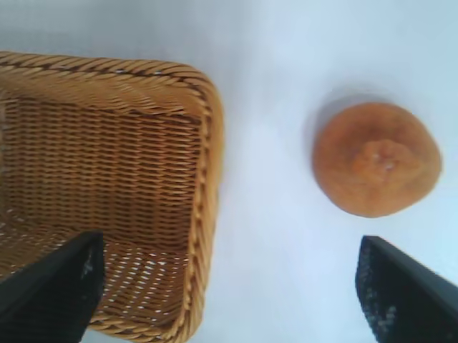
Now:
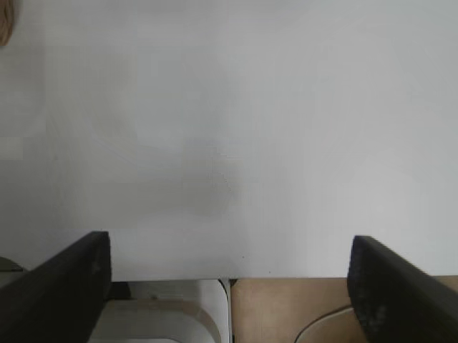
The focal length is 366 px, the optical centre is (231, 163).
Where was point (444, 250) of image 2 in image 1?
out of view
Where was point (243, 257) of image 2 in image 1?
out of view
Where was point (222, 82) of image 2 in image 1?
out of view
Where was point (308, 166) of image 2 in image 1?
out of view
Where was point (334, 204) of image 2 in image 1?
out of view
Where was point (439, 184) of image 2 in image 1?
out of view
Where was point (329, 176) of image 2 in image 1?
out of view
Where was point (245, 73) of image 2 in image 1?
out of view
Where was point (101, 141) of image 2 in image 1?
out of view
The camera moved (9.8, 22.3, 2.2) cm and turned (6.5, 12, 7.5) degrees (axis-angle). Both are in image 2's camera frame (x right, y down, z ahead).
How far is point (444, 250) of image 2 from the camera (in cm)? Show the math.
Match in image 1: out of view, so can't triangulate
Depth by eye ≈ 26.4 cm
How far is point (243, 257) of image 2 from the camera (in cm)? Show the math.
Match in image 1: out of view, so can't triangulate
Depth by eye ≈ 26.9 cm
